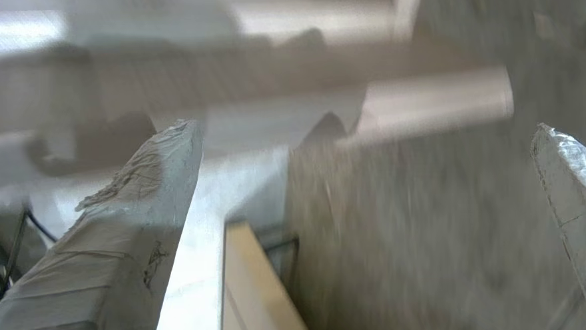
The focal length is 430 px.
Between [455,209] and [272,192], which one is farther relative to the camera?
[272,192]

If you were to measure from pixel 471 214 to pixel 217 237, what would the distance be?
1.817ft

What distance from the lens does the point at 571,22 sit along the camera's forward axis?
0.956 feet

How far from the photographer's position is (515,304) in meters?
0.38

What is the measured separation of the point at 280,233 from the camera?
35.88 inches

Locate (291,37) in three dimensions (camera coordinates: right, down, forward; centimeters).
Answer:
(-0.1, -7.7, 26.2)

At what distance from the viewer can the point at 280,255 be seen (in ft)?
2.91

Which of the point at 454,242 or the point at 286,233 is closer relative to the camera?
the point at 454,242

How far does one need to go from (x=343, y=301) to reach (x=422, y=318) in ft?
0.68

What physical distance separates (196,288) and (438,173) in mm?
625

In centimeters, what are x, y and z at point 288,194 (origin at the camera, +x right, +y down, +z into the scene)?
(-0.7, 5.7, 84.4)

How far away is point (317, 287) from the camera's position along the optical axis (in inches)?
30.98

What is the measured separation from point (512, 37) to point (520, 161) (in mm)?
104

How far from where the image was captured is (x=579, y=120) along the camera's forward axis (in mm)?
297

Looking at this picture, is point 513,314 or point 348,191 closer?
point 513,314

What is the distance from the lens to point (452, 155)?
0.42 meters

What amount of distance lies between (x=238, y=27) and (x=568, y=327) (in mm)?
344

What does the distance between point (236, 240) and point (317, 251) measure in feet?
0.57

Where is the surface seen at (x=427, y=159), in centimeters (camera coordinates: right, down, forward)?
(14.7, -0.6, 45.9)

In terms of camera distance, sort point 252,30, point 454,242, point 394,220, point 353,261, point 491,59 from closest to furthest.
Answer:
1. point 252,30
2. point 491,59
3. point 454,242
4. point 394,220
5. point 353,261

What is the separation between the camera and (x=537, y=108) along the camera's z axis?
1.077 feet

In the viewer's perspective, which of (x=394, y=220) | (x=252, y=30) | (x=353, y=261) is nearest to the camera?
(x=252, y=30)

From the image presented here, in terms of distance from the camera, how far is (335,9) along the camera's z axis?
283 mm
